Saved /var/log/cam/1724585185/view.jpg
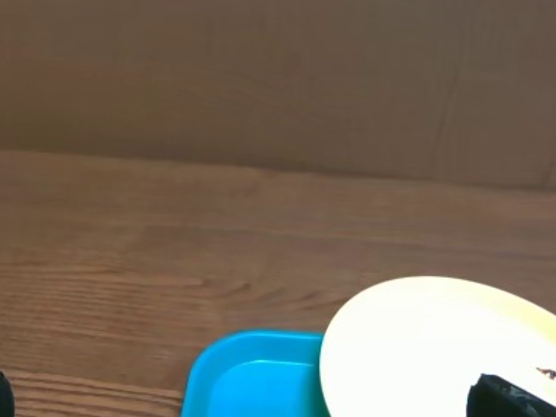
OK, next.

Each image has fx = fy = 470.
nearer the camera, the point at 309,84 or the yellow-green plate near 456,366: The yellow-green plate near 456,366.
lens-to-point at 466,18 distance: 21 inches.
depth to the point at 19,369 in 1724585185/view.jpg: 12 inches.
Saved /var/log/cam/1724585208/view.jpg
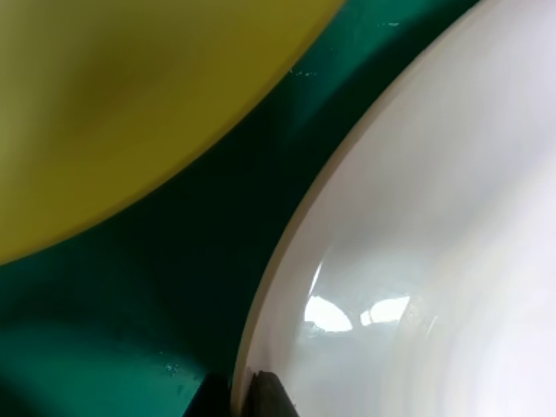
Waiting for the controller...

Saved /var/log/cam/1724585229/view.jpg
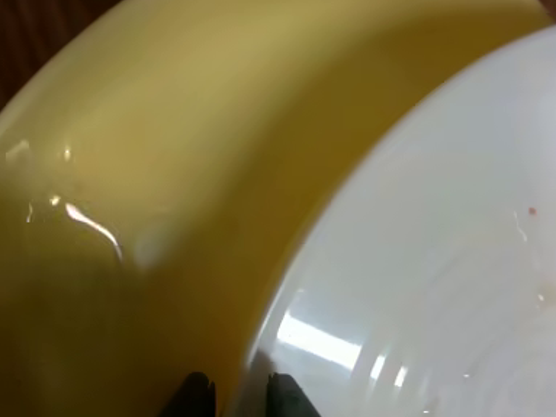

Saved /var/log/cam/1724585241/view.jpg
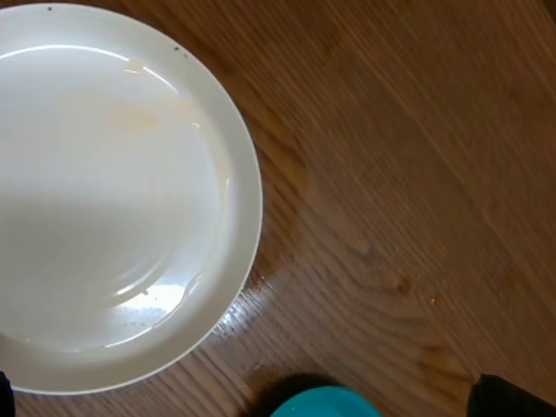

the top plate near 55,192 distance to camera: 9 inches.
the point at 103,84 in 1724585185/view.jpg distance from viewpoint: 24 inches.
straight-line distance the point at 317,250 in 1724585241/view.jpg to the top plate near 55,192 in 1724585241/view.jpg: 6 inches.
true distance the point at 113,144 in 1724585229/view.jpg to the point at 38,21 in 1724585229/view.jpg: 1 inch.
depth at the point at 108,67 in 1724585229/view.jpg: 4 inches.
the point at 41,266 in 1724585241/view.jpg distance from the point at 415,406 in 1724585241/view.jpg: 10 inches.
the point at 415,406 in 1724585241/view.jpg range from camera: 13 inches.
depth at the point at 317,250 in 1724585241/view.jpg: 12 inches.
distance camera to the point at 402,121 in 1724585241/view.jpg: 13 inches.
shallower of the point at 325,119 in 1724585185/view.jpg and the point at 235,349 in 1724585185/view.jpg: The point at 235,349 in 1724585185/view.jpg.
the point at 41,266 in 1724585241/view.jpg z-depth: 9 inches.
